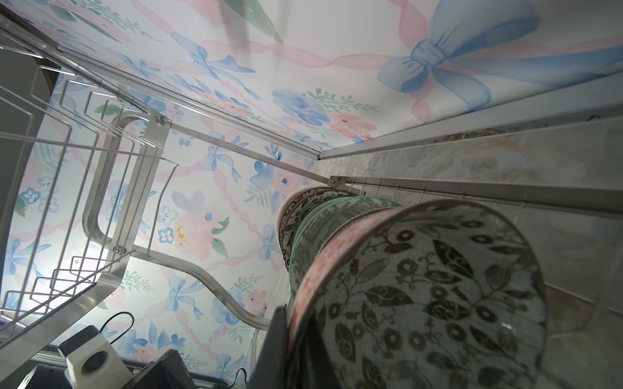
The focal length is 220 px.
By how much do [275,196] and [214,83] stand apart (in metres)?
0.469

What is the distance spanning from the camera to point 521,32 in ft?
0.494

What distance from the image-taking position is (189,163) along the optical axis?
840mm

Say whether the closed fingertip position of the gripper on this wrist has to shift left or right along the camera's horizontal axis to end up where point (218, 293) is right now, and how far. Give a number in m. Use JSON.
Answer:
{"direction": "left", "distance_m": 0.124}

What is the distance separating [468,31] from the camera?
165 mm

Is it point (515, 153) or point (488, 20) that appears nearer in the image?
point (488, 20)

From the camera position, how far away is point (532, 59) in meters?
0.165

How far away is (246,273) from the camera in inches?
35.94

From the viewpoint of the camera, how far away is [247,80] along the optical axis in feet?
1.447

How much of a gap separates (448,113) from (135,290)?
42.33 inches

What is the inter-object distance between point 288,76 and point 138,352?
1103 mm

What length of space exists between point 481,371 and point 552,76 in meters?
0.211

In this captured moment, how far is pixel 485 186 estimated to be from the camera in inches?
7.39

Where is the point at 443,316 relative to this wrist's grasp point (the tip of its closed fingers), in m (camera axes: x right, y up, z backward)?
(0.084, -0.013, -0.026)

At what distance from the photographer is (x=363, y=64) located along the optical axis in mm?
249

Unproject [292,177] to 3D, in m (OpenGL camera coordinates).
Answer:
(-0.009, 0.066, -0.914)

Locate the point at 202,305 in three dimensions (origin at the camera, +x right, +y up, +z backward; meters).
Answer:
(-0.372, -0.425, -0.889)

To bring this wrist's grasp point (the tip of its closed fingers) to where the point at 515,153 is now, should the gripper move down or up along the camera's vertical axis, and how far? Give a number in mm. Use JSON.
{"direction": "up", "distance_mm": 81}

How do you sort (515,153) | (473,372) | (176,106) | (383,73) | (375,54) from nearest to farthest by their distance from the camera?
(473,372) < (515,153) < (375,54) < (383,73) < (176,106)

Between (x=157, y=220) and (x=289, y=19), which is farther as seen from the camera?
(x=157, y=220)

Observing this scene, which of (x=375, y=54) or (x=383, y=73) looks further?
(x=383, y=73)

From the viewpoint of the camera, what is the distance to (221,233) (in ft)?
2.890

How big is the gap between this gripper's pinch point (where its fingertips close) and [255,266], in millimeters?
871

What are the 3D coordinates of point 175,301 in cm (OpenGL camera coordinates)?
(-47.1, -39.9, -86.8)

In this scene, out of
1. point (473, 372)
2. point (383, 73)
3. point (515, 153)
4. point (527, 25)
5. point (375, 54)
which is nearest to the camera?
point (473, 372)

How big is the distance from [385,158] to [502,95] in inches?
6.12

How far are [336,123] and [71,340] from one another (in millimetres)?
502
